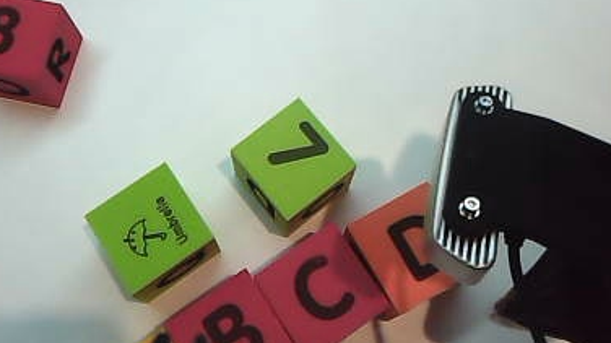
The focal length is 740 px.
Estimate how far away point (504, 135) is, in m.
0.269
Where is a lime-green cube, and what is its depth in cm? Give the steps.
Pixel: (293, 164)
Edges: (261, 126), (323, 204)
Apparent size = sqrt((323 - 261)^2 + (204 - 126)^2) = 100 px
Real size ≈ 5.4 cm
Depth = focal length * real size / apparent size = 740 * 5.4 / 100 = 40.0 cm
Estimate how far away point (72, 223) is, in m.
0.445
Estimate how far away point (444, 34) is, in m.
0.479
